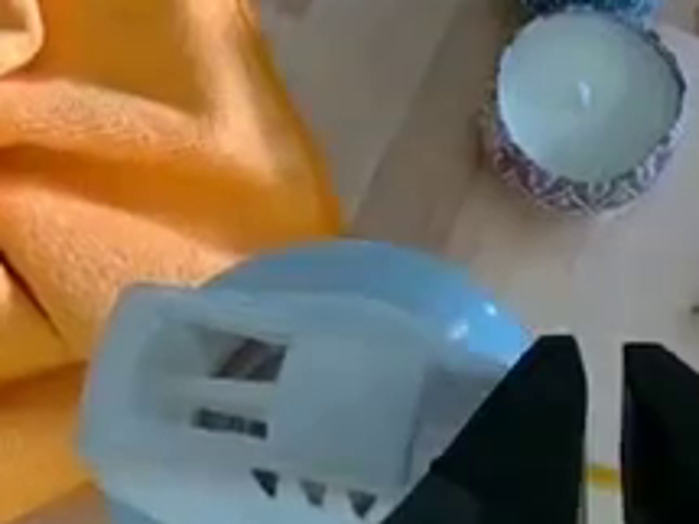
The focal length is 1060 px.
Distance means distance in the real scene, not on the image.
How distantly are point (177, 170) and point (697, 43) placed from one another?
0.175 metres

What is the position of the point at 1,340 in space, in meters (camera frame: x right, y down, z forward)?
(-0.084, 0.019, 0.276)

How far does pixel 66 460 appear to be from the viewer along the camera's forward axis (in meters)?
0.286

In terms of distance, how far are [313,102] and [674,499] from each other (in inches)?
10.80

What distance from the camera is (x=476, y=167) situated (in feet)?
1.084

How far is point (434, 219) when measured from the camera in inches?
12.88

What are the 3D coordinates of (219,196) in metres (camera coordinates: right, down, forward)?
(-0.035, -0.019, 0.301)

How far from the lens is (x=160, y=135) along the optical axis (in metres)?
0.298

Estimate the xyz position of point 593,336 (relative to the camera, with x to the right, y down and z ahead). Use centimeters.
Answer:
(7.5, 2.3, 31.4)

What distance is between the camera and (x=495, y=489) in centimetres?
7.1

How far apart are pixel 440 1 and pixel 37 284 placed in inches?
6.20

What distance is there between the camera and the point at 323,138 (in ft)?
1.100

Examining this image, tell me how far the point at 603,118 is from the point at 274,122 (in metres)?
0.097

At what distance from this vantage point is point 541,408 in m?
0.084

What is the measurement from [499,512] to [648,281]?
0.264m

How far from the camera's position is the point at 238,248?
301 mm

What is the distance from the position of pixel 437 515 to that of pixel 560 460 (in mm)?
12

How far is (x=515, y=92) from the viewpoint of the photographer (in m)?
0.297
